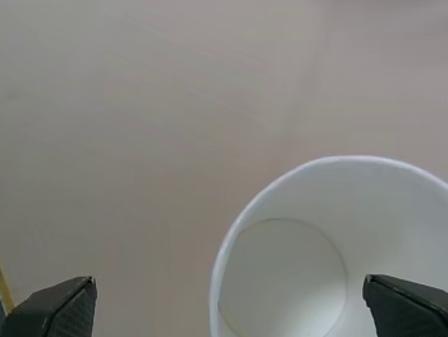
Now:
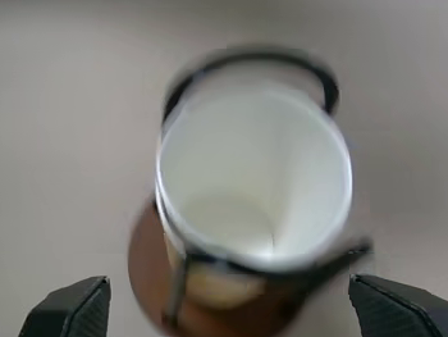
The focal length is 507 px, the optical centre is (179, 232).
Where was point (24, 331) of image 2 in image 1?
on the gripper
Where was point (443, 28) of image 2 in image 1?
out of view
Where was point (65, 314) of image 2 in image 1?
on the gripper
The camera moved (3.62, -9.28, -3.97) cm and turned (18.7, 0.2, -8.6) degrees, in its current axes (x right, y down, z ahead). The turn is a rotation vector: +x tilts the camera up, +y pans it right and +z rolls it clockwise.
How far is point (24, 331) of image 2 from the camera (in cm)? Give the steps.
Same point in image 1: it moves with the camera, so can't triangulate
Depth by eye: about 7.5 cm
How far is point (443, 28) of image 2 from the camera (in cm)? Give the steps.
Same point in image 1: out of view, so can't triangulate
Depth by eye: about 35.4 cm
